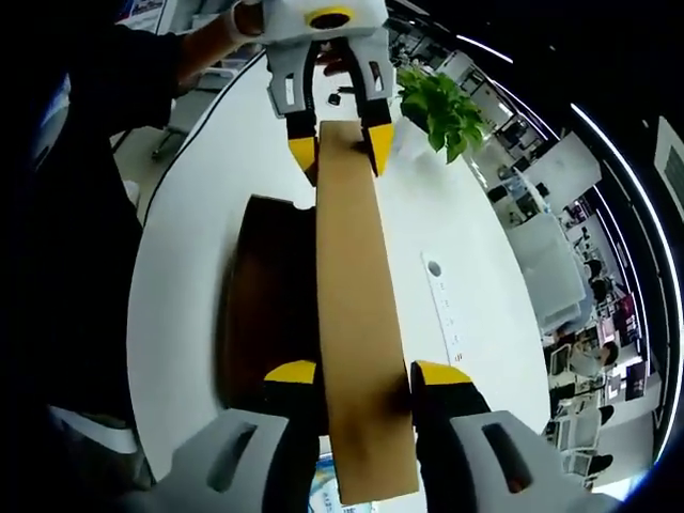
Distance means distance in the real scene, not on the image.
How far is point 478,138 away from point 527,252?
0.632 meters

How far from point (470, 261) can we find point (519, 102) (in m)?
5.860

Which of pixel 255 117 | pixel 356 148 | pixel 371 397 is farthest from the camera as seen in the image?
pixel 255 117

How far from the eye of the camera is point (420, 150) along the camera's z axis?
67.6cm

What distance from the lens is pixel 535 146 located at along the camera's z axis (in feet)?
11.271

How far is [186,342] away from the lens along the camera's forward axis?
22.8 cm

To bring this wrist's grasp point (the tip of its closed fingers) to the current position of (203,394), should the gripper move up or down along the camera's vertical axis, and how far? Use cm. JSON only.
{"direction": "down", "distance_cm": 12.1}

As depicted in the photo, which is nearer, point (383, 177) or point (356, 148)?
point (356, 148)

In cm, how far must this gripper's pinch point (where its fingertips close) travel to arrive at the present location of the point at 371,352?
2.9

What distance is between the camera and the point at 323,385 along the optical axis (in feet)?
0.310

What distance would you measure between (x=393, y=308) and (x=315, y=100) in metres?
0.821

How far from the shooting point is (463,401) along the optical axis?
0.062 m

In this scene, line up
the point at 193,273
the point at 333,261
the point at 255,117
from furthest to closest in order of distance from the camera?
the point at 255,117 > the point at 193,273 > the point at 333,261

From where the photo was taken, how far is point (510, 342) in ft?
1.758

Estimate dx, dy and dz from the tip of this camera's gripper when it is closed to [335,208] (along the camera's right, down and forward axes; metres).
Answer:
(-0.025, -0.088, 0.010)

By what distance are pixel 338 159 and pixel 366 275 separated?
0.098 meters

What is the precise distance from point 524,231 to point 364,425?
45.63 inches

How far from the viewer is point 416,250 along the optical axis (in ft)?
1.661

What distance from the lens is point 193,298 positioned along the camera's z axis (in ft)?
0.848

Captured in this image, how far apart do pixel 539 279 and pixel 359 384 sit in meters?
1.073

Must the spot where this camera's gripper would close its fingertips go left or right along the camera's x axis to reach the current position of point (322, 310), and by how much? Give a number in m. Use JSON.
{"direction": "left", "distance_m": 0.029}

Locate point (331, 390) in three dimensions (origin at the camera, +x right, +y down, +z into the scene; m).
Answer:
(-0.012, 0.059, 0.091)

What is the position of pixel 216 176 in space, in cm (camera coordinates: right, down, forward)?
(-27.7, -16.6, 35.6)

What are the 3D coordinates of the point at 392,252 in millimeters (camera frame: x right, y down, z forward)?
(73, -19, 469)

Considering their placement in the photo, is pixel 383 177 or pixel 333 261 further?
pixel 383 177

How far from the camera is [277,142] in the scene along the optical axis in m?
0.470
